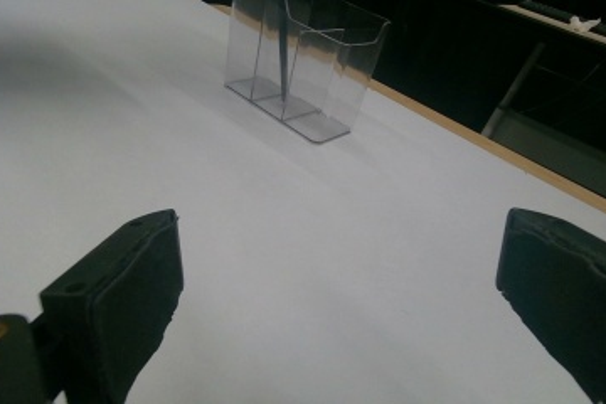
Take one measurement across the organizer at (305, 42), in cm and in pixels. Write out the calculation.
Physical size ~ 13.2 cm
Edge pixels: (229, 36), (365, 85)
Size in pixels = sqrt((365 - 229)**2 + (85 - 36)**2) = 145 px
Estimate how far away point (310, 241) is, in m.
0.223
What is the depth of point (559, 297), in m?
0.074
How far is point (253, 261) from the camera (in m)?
0.200
